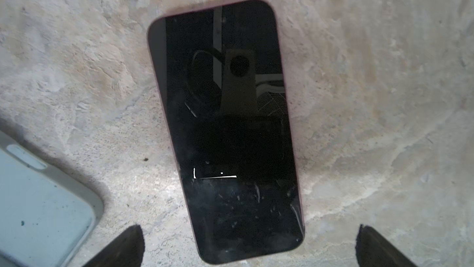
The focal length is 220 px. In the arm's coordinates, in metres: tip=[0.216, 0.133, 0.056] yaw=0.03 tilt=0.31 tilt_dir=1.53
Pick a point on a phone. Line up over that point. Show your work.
Phone: at (214, 48)
Spot straight below the gripper: (241, 190)
Gap right in the image ≈ -0.015 m
Gap up in the image ≈ 0.078 m
Image right, in the arm's axes = (cos(yaw), sin(yaw)) = (cos(0.03), sin(0.03)) = (1.000, 0.030)
Image up, in the arm's axes = (-sin(yaw), cos(yaw)) = (-0.030, 1.000)
Move = gap right × image right + gap up × image up = -0.015 × (1.000, 0.030) + 0.078 × (-0.030, 1.000) = (-0.017, 0.078) m
Target = tip + move = (0.216, 0.133) + (-0.017, 0.078) = (0.199, 0.211) m
Length of the move = √((-0.017)² + 0.078²) = 0.080 m
Lined up to begin with (within 0.02 m)? 0.080 ≥ 0.02, so no
